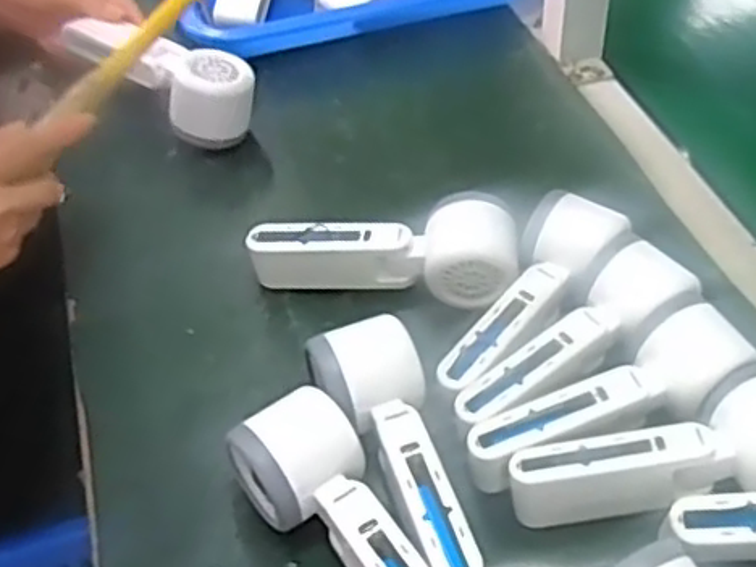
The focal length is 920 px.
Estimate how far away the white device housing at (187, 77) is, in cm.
71.7
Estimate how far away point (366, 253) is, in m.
0.569
